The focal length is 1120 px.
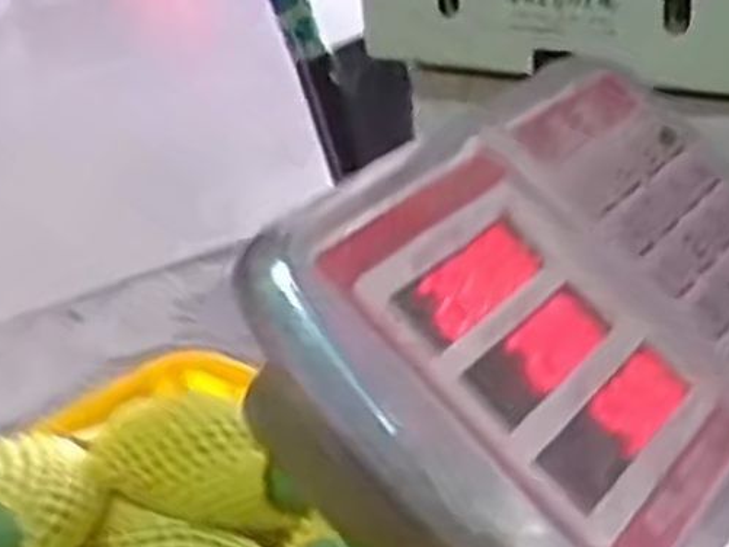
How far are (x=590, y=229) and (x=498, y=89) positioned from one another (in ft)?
0.96

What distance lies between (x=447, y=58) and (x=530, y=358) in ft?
1.20

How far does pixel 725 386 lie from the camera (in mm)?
372

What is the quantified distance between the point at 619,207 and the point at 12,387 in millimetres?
1162

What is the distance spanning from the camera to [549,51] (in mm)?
628

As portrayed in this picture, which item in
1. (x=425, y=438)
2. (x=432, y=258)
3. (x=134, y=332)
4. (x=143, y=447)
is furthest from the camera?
(x=134, y=332)

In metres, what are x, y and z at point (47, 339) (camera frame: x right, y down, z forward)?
(-0.414, 0.087, 1.497)

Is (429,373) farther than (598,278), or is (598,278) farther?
(598,278)

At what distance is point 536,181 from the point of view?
15.50 inches

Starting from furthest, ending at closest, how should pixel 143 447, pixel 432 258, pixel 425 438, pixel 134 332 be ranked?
pixel 134 332 > pixel 143 447 > pixel 432 258 > pixel 425 438

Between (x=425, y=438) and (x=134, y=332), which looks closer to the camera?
(x=425, y=438)

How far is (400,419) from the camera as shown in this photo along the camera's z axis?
0.30 metres

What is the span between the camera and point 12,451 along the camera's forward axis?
604 mm

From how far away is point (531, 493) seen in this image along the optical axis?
1.014ft

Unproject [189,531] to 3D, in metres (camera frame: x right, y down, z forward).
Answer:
(-0.093, 0.138, 0.604)

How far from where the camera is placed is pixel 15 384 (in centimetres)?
142.3

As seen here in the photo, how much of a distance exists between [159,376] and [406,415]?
0.52m

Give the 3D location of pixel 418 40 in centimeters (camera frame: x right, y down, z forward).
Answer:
(3.3, -14.1, 68.2)

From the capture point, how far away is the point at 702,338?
38.5 centimetres

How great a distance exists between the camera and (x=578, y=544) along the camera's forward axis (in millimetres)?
306

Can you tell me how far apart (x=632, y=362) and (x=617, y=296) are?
26 mm

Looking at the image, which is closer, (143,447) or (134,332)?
(143,447)

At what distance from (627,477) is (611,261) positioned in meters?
0.09
